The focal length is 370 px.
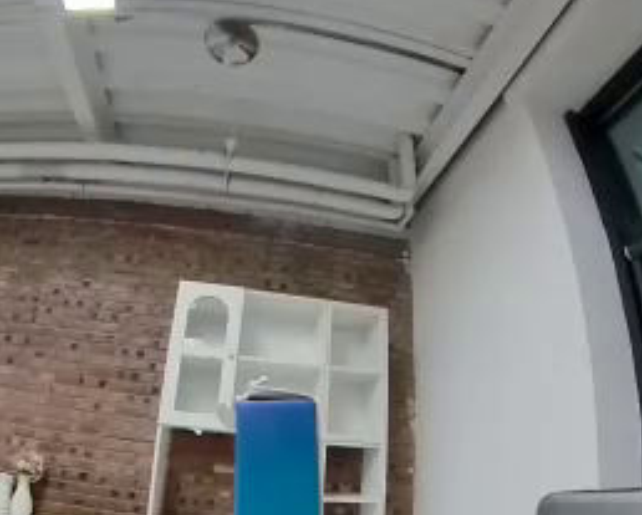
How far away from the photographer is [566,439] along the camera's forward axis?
1.053m

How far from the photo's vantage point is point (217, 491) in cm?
153.9

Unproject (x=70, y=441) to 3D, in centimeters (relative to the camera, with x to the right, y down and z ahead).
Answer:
(-124.6, 87.9, 145.8)

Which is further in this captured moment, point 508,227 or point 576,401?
point 508,227

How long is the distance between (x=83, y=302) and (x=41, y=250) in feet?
1.535

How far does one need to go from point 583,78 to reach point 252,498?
211.4cm

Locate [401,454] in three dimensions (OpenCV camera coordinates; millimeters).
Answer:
(477, 1072, 1885)

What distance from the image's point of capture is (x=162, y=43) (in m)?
1.732

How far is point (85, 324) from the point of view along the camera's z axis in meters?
1.763

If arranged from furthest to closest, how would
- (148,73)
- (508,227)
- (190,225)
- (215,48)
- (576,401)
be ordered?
(190,225)
(148,73)
(508,227)
(215,48)
(576,401)

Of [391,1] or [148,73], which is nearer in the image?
[391,1]

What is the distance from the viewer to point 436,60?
1885 mm

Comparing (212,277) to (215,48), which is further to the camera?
(212,277)

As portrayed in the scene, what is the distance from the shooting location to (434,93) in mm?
2025

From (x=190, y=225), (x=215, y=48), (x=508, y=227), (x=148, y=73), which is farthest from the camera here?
(x=190, y=225)

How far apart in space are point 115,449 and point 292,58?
216.5 cm

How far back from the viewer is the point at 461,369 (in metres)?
1.721

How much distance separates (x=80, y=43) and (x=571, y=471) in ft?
8.719

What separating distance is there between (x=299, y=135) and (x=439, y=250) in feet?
3.521

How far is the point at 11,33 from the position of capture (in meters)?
1.470

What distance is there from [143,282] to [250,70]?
1.282m

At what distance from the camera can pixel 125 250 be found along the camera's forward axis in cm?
203.3

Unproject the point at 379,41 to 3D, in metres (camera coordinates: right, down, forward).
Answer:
(0.292, -1.047, 1.764)
